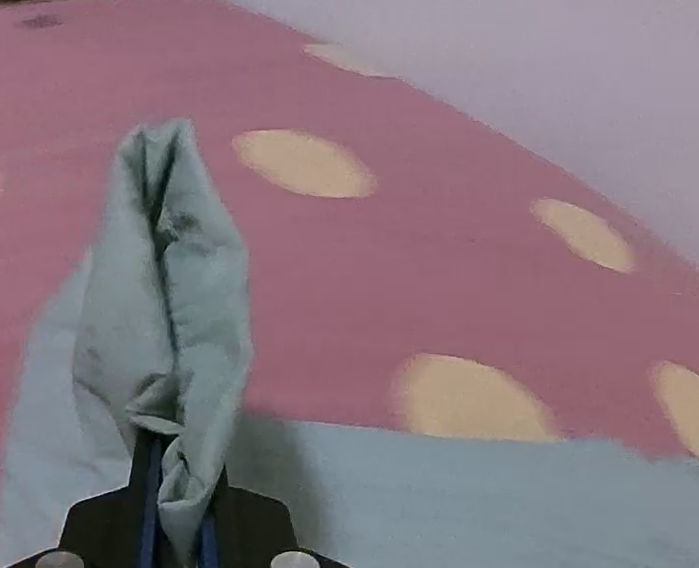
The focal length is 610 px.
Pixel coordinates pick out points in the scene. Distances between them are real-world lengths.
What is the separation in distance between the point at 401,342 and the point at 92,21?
542mm

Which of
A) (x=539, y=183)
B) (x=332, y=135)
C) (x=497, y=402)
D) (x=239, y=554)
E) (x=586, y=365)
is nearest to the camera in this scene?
(x=239, y=554)

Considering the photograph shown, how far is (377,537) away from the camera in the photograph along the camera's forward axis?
240 millimetres

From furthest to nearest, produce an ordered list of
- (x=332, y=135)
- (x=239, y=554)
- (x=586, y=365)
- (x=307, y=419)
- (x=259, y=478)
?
(x=332, y=135) → (x=586, y=365) → (x=307, y=419) → (x=259, y=478) → (x=239, y=554)

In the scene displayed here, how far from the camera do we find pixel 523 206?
0.60 meters

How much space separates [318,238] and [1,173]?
0.722ft

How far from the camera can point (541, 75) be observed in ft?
2.29

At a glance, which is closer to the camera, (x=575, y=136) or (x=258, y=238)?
(x=258, y=238)

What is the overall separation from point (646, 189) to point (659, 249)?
0.233 ft

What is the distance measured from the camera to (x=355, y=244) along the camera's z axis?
0.43 m

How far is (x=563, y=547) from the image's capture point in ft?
0.88

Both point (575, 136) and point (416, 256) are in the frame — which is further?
point (575, 136)

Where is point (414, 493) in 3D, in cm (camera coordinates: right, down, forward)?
(3.2, 9.1, 26.3)

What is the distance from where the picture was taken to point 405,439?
28.6 cm

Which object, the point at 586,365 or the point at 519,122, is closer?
the point at 586,365

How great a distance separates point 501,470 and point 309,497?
4.21 inches

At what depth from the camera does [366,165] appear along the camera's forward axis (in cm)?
54.0

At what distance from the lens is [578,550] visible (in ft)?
0.88

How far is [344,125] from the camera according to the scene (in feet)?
1.96

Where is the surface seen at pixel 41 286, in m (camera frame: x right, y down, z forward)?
(-0.160, 0.001, 0.294)

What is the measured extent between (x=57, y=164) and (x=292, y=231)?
0.557 ft

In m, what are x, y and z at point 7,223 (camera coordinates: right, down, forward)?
(-0.199, -0.038, 0.321)

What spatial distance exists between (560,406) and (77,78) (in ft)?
1.57
